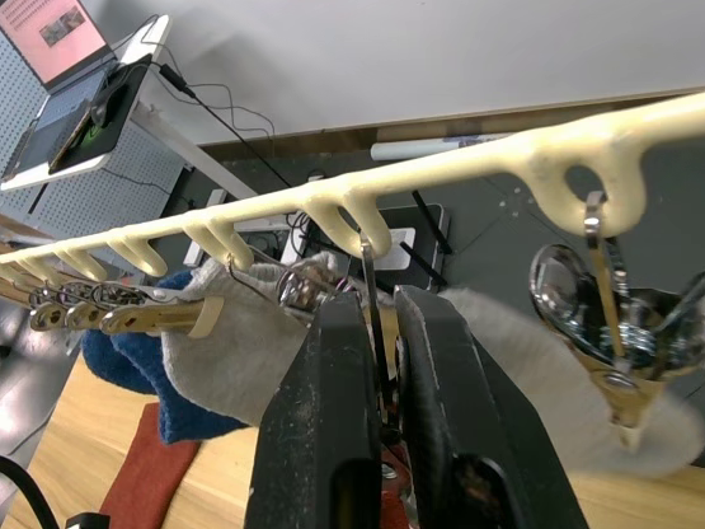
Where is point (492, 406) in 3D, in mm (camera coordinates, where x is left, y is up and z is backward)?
(-18, -18, -66)

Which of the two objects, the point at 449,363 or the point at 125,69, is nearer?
the point at 449,363

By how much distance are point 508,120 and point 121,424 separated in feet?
3.349

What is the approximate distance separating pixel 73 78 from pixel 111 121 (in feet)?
1.112

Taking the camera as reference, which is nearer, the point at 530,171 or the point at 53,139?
the point at 530,171

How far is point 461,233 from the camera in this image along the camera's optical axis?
1.174m

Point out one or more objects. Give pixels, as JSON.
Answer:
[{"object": "clip", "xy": [377, 318]}]

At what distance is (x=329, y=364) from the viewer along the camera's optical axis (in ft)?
0.229

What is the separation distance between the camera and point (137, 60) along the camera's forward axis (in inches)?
40.15

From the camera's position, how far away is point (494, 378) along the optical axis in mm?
73

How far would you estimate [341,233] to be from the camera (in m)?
0.111

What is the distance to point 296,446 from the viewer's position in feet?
0.200

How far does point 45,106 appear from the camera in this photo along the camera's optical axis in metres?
1.273

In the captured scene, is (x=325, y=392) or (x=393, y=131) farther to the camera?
(x=393, y=131)

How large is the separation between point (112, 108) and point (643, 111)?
1.120 metres

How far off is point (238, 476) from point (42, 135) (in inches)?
44.10

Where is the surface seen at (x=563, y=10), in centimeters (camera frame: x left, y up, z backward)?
(-37.3, 44.8, -87.0)

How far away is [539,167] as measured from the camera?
3.16 inches
